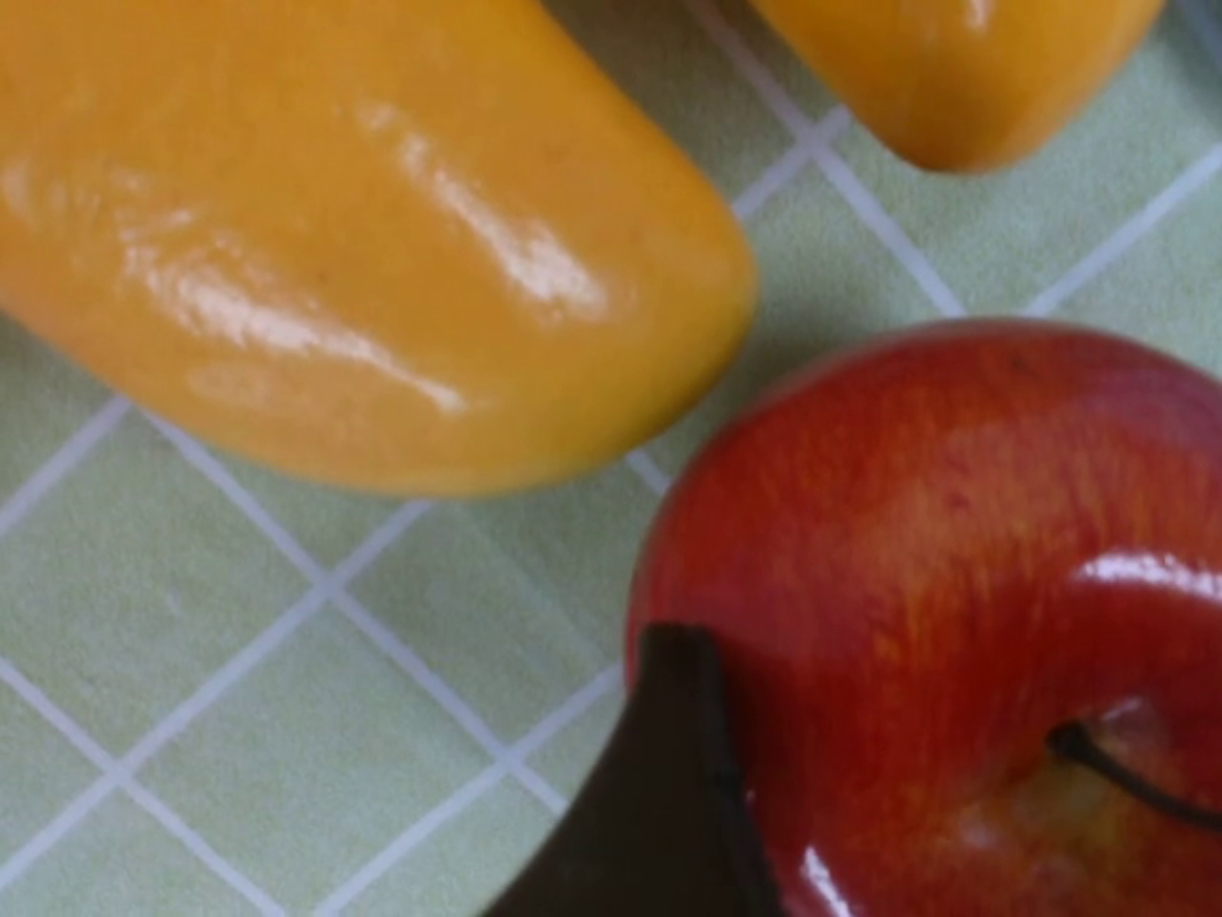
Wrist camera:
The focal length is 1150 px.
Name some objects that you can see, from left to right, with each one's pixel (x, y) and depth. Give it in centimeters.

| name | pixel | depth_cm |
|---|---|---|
| yellow mango | [400, 247] | 11.1 |
| red apple | [932, 551] | 11.1 |
| yellow mango | [970, 86] | 11.7 |

